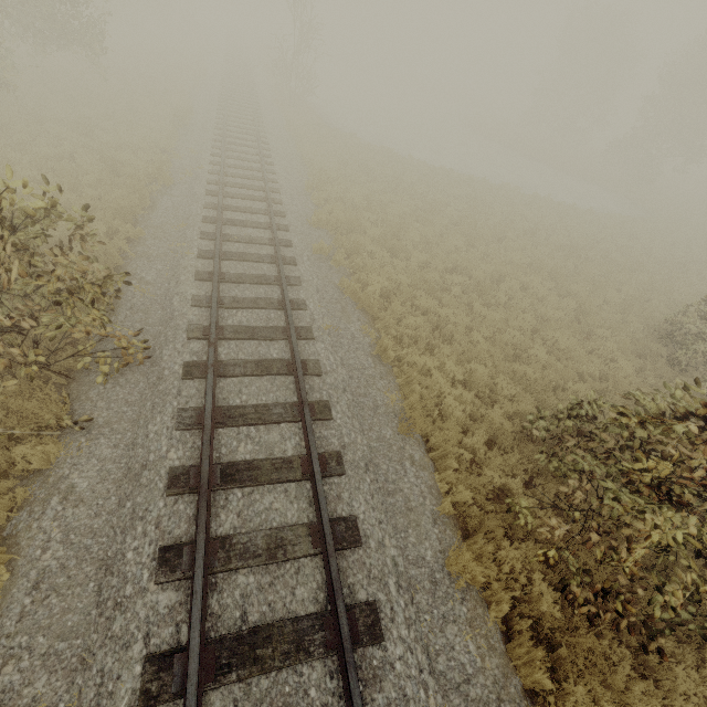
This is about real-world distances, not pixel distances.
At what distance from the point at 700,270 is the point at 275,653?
80.7 ft

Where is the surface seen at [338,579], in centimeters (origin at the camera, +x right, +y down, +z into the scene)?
(-18, 272, 425)

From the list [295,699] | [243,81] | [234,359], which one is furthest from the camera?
[243,81]

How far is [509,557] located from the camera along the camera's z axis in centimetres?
517

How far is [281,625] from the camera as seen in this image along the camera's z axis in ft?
13.0

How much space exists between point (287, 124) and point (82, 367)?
19638 millimetres

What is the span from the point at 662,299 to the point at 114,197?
20.5 meters

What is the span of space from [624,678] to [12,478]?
864 cm

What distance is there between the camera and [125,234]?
9.55 meters

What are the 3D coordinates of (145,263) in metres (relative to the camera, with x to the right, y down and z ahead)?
(-5.01, -2.16, 8.50)

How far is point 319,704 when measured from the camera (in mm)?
3615

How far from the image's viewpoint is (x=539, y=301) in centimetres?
1190

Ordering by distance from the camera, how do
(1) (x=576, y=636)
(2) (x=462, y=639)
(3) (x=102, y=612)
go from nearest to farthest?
(3) (x=102, y=612)
(2) (x=462, y=639)
(1) (x=576, y=636)

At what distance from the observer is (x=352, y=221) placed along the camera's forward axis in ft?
42.3

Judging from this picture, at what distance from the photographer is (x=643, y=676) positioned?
504 centimetres

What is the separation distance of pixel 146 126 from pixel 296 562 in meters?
19.3

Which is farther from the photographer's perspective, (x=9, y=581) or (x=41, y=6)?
(x=41, y=6)

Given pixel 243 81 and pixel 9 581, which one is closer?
pixel 9 581

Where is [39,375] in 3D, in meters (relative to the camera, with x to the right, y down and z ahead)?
(-5.46, 0.37, 6.14)

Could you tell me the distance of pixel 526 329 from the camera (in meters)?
10.4

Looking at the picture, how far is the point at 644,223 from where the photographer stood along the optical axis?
2388cm
